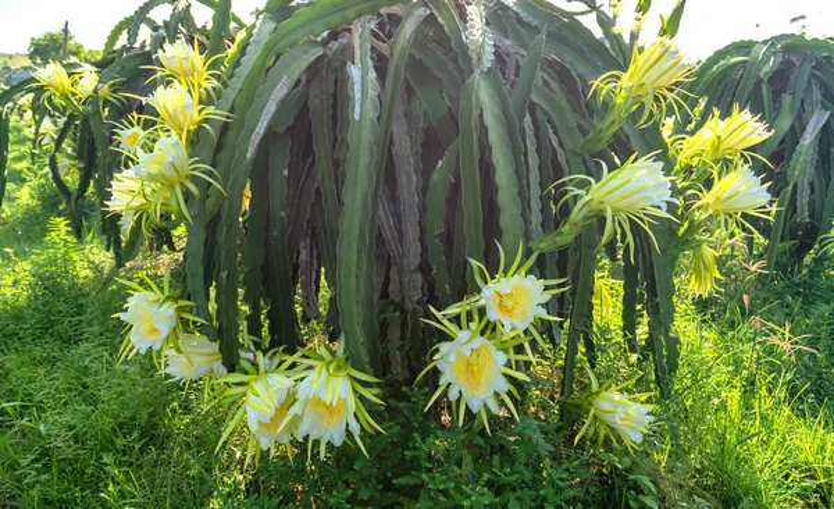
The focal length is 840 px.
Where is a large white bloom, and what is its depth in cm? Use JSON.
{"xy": [723, 138], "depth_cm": 171.4}
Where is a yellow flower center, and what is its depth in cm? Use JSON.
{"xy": [474, 369], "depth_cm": 143.4}
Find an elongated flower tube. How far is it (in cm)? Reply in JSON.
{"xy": [615, 203], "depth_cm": 144.2}
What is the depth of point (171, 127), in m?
1.577
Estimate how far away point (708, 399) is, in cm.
217.1
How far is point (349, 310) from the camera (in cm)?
148.1
